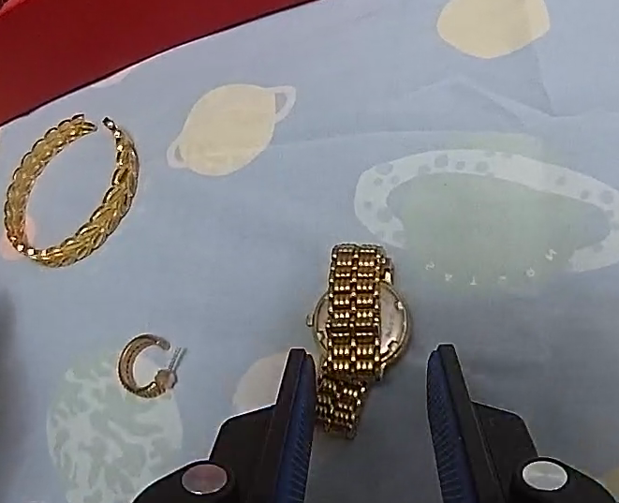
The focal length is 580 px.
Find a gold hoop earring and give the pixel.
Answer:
[146, 364]

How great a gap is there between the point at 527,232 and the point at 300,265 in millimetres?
58

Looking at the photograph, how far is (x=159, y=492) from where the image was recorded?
0.252 feet

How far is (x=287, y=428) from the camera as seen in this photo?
0.10m

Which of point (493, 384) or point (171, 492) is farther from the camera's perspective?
point (493, 384)

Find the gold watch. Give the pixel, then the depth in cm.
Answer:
(361, 336), 12.8 cm

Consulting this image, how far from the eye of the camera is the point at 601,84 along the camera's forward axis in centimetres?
13.9

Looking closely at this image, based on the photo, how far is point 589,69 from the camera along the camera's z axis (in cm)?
14.2

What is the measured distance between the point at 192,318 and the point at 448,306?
0.07 m

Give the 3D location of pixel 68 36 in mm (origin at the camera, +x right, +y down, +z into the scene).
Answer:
(-89, -76, 189)

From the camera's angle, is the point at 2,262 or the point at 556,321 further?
the point at 2,262

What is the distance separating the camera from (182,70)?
19.6 cm

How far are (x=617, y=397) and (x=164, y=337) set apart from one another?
4.57 inches

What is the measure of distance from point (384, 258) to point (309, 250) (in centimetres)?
2.2

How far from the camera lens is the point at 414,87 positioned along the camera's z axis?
0.523ft

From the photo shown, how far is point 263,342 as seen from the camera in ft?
0.48

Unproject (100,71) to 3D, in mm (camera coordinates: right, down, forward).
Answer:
(-82, -68, 208)

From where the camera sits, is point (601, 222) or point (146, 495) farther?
point (601, 222)

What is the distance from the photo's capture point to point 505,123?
0.475 ft
